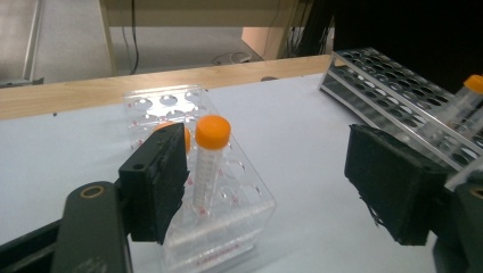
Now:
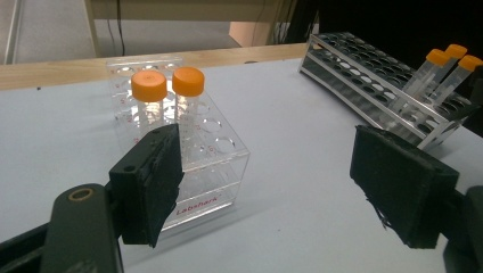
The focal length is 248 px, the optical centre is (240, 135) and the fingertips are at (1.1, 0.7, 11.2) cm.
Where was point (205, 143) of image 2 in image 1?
[228, 191]
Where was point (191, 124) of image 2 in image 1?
[214, 170]
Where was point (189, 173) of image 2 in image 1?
[215, 229]
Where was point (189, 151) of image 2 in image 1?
[212, 200]
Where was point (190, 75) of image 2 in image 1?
[215, 127]
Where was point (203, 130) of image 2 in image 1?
[225, 175]
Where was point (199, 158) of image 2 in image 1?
[223, 212]
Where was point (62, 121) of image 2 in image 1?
[77, 151]
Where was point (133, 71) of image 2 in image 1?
[151, 103]
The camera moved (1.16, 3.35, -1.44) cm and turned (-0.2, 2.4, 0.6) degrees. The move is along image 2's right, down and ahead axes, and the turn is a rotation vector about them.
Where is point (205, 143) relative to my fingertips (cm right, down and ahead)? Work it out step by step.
In image 1: (228, 191)
Lens distortion: small
Without the rotation = (228, 191) rotated by (0.2, -2.4, -0.6) degrees = (218, 190)
Parallax in y = 190 − 143 = 47 px
Pixels from centre = 190 − 135 = 55 px
Depth = (focal length × move down − pixels from centre × move ahead) / parallax = (248 × 3.35 − 55 × (-1.44)) / 47 = (830.8 − (-79.2)) / 47 = 910 / 47 = 19.4 cm
Right of the camera = (x − centre x) × depth / focal length = (205 − 240) × 19.4 / 248 = -2.7 cm
Down from the camera = (y − centre y) × depth / focal length = (143 − 135) × 19.4 / 248 = 0.6 cm
Offset = (right, down, depth) − fingertips = (-2.7, 0.6, 19.4) − (1.1, 0.7, 11.2) = (-3.8, -0.1, 8.2) cm
Between the fingers? no
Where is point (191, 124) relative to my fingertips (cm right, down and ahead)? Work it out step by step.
In image 1: (214, 170)
Lens distortion: small
Without the rotation = (214, 170) rotated by (0.2, -2.4, -0.6) degrees = (204, 170)
Parallax in y = 170 − 124 = 46 px
Pixels from centre = 170 − 135 = 35 px
Depth = (focal length × move down − pixels from centre × move ahead) / parallax = (248 × 3.35 − 35 × (-1.44)) / 46 = (830.8 − (-50.4)) / 46 = 881.2 / 46 = 19.2 cm
Right of the camera = (x − centre x) × depth / focal length = (191 − 240) × 19.2 / 248 = -3.8 cm
Down from the camera = (y − centre y) × depth / focal length = (124 − 135) × 19.2 / 248 = -0.9 cm
Offset = (right, down, depth) − fingertips = (-3.8, -0.9, 19.2) − (1.1, 0.7, 11.2) = (-4.9, -1.6, 8.0) cm
Between the fingers? no
